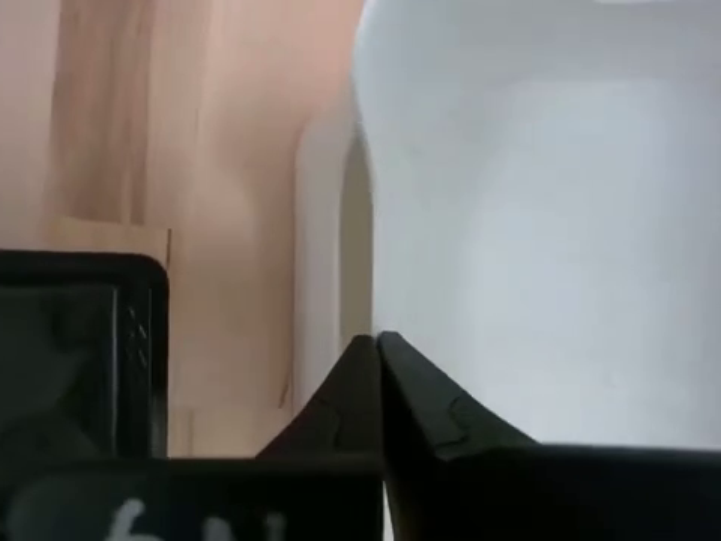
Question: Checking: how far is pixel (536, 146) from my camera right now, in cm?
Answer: That's 20.3 centimeters.

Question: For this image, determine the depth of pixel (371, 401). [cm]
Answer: The camera is 7.3 centimeters from pixel (371, 401).

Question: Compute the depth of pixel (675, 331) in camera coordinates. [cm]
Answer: That's 23.2 centimeters.

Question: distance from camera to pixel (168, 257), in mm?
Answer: Depth: 164 millimeters.

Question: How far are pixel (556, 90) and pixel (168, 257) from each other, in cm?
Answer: Close to 16.4 centimeters.

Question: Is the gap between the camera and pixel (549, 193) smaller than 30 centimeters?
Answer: yes

